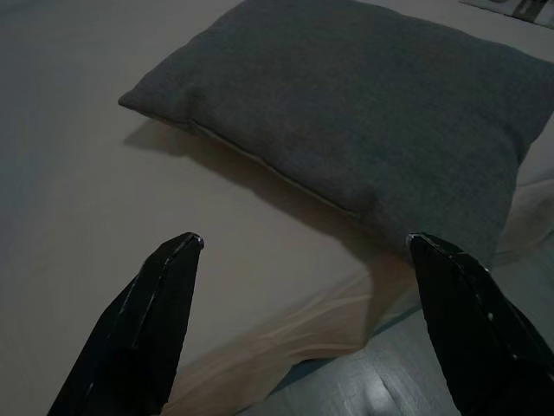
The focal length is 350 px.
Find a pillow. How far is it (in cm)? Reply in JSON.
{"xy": [404, 119], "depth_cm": 32.8}
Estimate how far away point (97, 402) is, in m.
0.06
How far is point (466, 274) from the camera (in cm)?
8.2
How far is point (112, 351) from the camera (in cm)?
6.5
